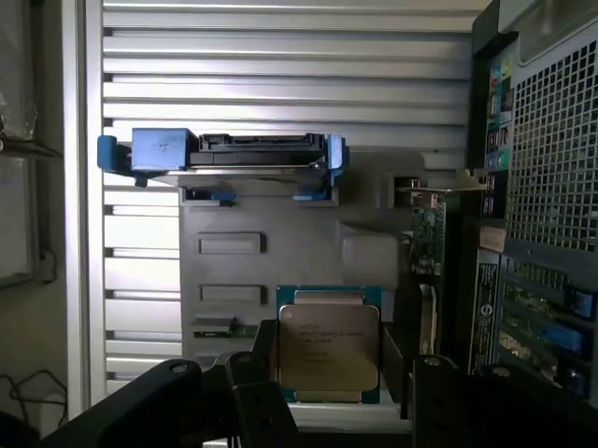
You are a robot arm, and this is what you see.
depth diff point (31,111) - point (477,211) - 0.757 m.
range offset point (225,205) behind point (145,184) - 0.114 m.
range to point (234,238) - 0.318 m.
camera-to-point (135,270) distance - 0.340 m.
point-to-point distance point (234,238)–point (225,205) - 0.030 m.
